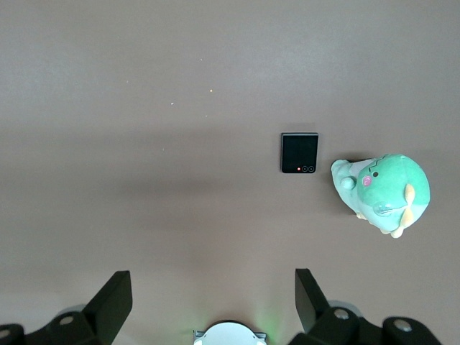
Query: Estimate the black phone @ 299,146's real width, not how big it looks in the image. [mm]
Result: 72 millimeters.
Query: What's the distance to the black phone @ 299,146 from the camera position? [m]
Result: 0.567 meters.
